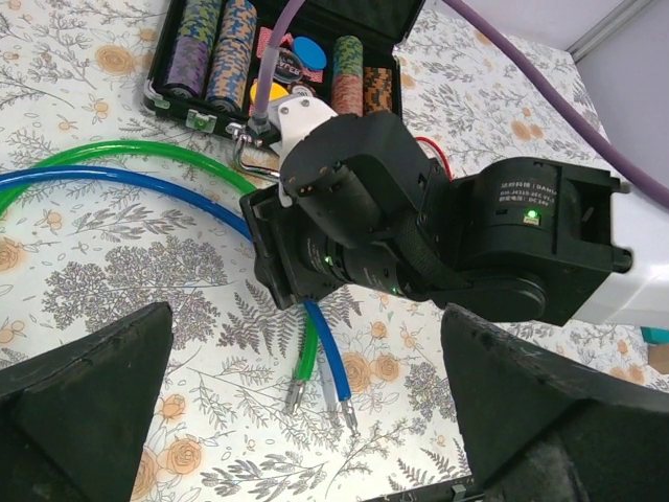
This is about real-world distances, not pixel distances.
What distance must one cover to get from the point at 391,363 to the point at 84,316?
297mm

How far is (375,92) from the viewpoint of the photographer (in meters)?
0.573

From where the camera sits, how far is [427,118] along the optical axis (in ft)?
2.164

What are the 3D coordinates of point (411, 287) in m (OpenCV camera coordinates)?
(0.044, 0.021, 0.266)

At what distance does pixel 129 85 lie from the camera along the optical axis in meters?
0.461

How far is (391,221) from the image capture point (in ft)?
0.802

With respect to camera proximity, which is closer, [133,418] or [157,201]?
[133,418]

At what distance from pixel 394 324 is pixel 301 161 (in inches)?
11.44

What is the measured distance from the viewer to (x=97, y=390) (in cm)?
9.4

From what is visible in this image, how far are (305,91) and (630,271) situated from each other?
419 mm

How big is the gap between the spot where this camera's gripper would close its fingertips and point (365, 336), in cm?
33.2

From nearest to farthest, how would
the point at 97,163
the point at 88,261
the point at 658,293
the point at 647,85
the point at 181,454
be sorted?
the point at 658,293 < the point at 181,454 < the point at 88,261 < the point at 97,163 < the point at 647,85

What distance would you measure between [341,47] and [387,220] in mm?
412

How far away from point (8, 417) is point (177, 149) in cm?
41.1

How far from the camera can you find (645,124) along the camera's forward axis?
33.65 inches

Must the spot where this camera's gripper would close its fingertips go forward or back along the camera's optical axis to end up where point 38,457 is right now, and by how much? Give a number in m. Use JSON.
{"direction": "back", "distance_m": 0.075}

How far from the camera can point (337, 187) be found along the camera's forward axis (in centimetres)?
23.0

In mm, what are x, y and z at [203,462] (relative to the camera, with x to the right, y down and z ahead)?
(-107, 172, 356)

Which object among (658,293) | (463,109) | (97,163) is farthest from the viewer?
(463,109)

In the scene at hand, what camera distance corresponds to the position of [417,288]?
0.878 feet

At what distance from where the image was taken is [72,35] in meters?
0.454

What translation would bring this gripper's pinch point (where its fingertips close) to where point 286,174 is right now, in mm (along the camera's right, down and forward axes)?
(-16, -63, 101)

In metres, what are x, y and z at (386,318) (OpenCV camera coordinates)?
(0.055, 0.073, 0.491)

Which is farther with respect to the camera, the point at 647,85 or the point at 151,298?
the point at 647,85

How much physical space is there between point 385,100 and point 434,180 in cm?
35.2

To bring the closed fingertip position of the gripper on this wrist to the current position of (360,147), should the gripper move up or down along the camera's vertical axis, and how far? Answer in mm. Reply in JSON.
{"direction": "up", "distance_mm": 70}

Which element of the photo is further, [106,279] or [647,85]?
[647,85]
